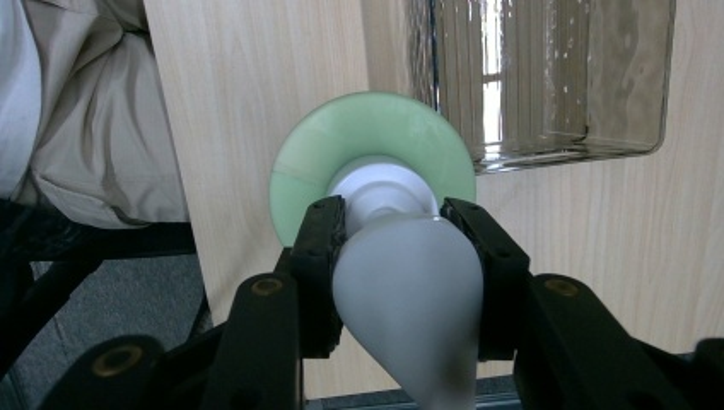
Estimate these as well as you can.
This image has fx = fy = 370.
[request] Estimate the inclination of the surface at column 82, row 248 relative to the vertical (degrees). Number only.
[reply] 25
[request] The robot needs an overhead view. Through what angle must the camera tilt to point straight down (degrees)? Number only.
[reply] 14
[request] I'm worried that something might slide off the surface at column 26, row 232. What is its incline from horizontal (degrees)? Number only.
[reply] 80
